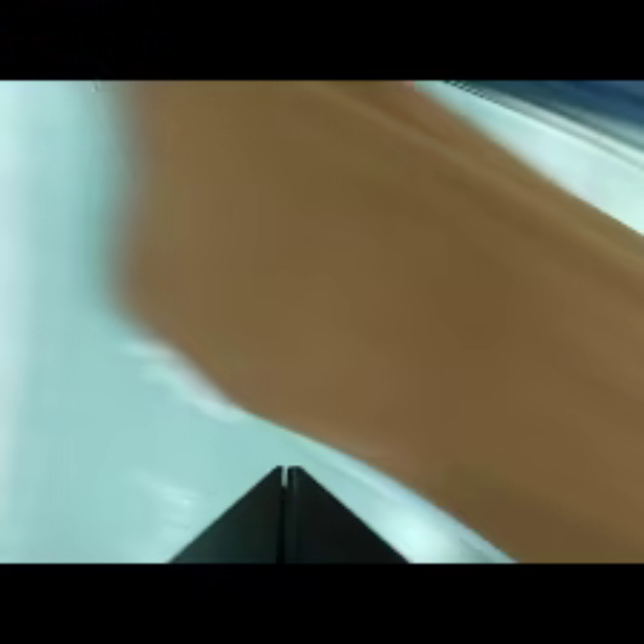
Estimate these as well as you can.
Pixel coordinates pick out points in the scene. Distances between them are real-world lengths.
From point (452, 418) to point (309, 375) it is 9cm.
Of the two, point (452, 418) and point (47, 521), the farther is point (47, 521).
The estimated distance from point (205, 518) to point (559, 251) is 30cm.
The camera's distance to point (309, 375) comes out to 42cm.
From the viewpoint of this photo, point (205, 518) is 48cm away.
